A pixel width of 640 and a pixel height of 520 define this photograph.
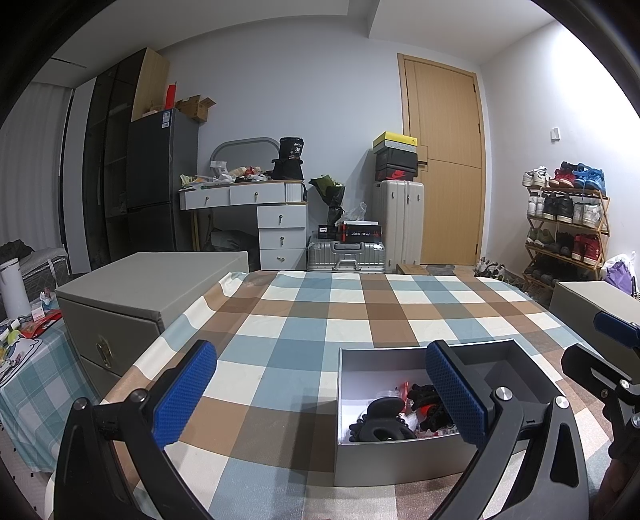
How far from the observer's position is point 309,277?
0.566 metres

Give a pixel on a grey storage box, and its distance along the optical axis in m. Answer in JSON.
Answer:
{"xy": [132, 303], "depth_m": 0.296}

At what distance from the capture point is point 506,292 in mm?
453

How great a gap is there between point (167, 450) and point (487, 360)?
1.001ft

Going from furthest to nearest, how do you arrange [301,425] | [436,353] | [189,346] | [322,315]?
[322,315] > [189,346] > [301,425] > [436,353]

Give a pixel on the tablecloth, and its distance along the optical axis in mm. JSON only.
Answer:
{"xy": [360, 312], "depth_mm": 399}

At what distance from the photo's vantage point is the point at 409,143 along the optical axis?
1531mm

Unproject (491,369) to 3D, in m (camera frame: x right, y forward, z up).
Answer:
(0.176, 0.195, -0.099)

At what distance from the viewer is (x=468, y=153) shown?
1.877 meters

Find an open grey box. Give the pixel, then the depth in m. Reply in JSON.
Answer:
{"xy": [400, 456], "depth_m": 0.109}

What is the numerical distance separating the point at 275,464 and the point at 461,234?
8.224 ft

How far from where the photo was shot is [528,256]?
1.501 metres

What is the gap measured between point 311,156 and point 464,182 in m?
1.475

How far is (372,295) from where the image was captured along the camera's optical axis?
46.9 centimetres

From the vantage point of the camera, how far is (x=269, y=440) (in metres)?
0.167

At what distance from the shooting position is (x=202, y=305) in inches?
14.85

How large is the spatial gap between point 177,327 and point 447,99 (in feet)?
8.791

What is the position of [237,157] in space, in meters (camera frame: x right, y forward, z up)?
(-0.715, 1.865, 0.999)

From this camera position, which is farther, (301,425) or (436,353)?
(301,425)

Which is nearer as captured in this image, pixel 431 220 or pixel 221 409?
pixel 221 409
